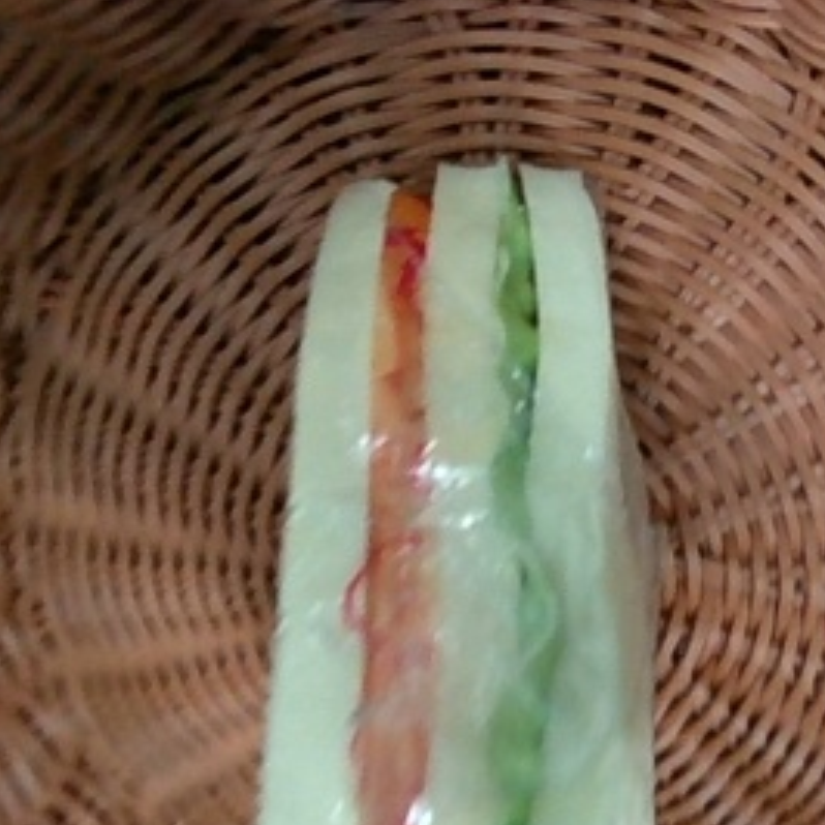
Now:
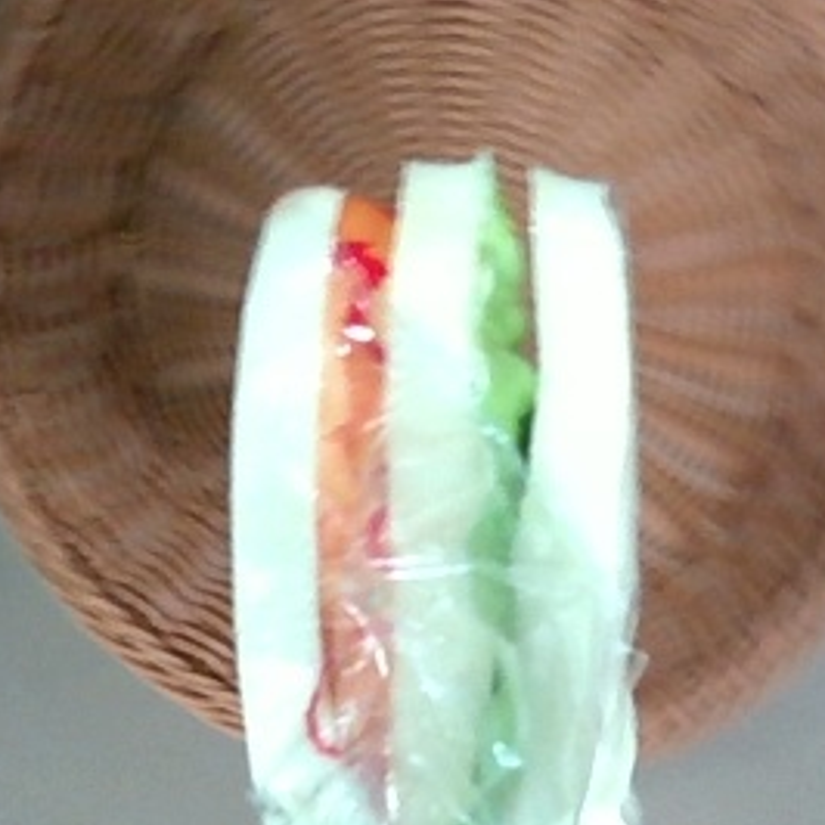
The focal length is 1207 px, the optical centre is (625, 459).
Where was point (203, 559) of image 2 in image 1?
[9, 783]
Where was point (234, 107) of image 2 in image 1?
[269, 140]
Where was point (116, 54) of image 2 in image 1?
[99, 12]
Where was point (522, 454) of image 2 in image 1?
moved
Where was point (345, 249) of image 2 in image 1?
moved
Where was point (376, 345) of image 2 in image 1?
moved
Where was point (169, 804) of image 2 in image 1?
out of view
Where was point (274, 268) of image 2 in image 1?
moved
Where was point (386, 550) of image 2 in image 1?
moved
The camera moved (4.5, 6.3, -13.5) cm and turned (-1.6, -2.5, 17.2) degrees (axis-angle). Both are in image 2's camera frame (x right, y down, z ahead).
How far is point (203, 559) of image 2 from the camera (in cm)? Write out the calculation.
Same point in image 1: (9, 783)
Lens distortion: small
Without the rotation = (9, 783) rotated by (1.6, 2.5, -17.2) degrees = (192, 897)
Disparity in y = 897 − 559 = 338 px
Pixels from centre = 897 − 459 = 438 px
Depth = (focal length × move down − pixels from centre × move ahead) / disparity = (1207 × 6.3 − 438 × (-13.5)) / 338 = (7604.1 − (-5913)) / 338 = 13517.1 / 338 = 40.0 cm
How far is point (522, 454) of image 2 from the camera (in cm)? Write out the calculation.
Same point in image 1: it moved, so can't triangulate
Estimated depth ≈ 14.4 cm
